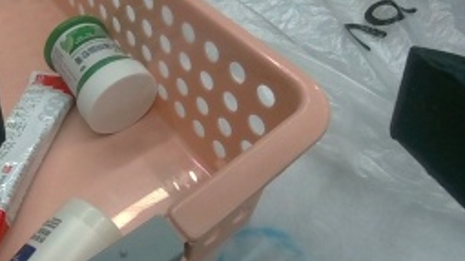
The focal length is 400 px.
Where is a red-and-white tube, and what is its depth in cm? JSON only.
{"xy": [10, 170], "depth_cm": 17.7}
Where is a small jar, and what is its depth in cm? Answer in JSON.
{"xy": [97, 75], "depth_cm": 19.0}
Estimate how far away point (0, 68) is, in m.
0.25
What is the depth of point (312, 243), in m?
0.18
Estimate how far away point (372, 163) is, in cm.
20.6
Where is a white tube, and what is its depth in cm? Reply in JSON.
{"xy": [50, 245], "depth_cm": 14.0}
